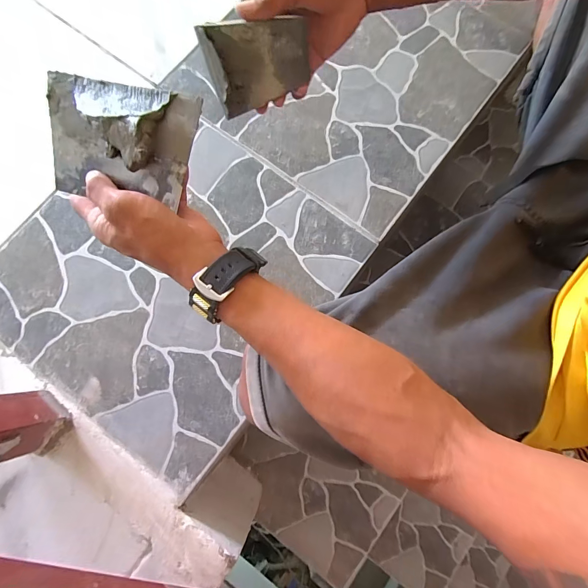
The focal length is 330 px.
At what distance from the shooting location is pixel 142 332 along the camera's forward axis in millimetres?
417

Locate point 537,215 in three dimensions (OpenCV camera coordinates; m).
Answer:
(0.276, -0.089, 0.372)

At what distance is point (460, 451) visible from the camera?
0.217 metres

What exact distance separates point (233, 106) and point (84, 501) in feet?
1.561

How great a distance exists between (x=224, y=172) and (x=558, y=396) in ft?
1.533

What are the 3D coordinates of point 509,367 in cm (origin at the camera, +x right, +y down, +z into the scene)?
(20.7, 7.1, 31.5)

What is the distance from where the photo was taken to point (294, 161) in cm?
46.2

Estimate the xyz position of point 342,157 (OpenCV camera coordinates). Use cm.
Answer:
(6.9, -19.4, 46.3)

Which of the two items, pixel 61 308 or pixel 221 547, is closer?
pixel 221 547

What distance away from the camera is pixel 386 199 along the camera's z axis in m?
0.453

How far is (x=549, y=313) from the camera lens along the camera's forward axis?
341 millimetres

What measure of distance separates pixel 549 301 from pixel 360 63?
1.382 feet

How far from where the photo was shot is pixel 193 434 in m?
0.394

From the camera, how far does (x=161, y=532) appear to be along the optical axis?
0.373 metres

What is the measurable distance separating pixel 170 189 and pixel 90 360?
10.56 inches

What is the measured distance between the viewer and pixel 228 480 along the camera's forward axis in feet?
1.733

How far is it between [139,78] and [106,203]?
14.52 inches

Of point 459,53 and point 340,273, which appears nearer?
point 340,273

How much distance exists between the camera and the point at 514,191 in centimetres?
37.6

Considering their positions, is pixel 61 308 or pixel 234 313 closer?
pixel 234 313

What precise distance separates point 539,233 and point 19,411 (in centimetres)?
60.0

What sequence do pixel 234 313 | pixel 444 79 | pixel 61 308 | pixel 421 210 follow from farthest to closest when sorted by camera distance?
pixel 421 210, pixel 444 79, pixel 61 308, pixel 234 313

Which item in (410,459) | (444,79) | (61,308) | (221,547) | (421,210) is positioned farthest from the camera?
(421,210)
